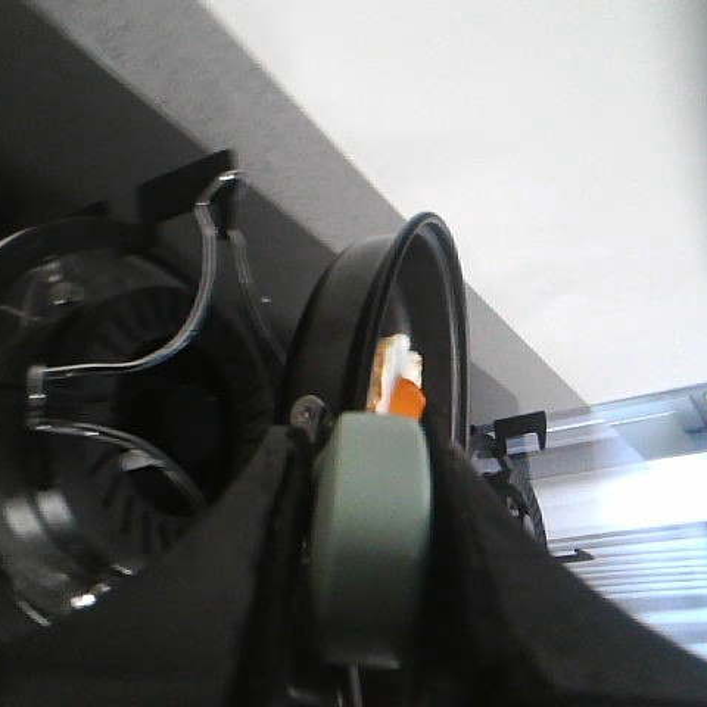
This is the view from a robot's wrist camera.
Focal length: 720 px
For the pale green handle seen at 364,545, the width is 0.6 inches.
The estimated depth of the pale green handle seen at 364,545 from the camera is 3.8 inches.
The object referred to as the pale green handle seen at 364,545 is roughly 1.4 inches long.
